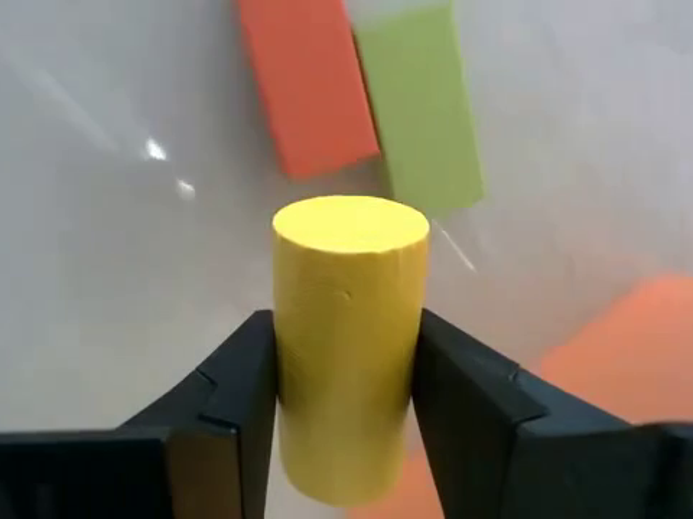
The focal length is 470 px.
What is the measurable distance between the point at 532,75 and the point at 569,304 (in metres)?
0.086

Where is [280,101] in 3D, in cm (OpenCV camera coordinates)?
(-2.0, -4.7, 13.7)

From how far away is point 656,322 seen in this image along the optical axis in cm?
17.7

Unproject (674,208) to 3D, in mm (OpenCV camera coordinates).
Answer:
(121, -19, 183)

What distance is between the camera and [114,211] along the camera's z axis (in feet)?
0.493

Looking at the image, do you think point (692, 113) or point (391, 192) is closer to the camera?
point (391, 192)

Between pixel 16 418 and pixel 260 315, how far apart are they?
0.423 feet

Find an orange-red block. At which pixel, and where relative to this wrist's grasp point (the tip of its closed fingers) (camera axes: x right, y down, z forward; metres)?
(308, 87), offset (-0.013, -0.068, 0.028)

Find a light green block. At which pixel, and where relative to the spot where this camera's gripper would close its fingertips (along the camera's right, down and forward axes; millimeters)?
(426, 107), offset (23, -64, 34)

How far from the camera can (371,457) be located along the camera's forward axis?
0.094 meters

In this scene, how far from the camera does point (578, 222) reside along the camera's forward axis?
17.9 centimetres

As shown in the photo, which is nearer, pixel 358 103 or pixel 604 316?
pixel 358 103

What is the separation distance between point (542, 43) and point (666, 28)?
4.3 cm

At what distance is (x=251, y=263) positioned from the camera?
16.3 centimetres

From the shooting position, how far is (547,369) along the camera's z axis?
18.8 cm

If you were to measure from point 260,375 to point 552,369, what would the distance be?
0.148 m

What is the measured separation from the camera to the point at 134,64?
0.140 metres

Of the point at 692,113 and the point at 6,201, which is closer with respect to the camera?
the point at 6,201

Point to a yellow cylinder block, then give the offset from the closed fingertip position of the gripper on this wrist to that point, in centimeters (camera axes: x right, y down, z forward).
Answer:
(350, 304), offset (-0.1, -1.0, -3.0)

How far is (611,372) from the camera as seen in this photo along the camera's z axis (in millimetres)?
171
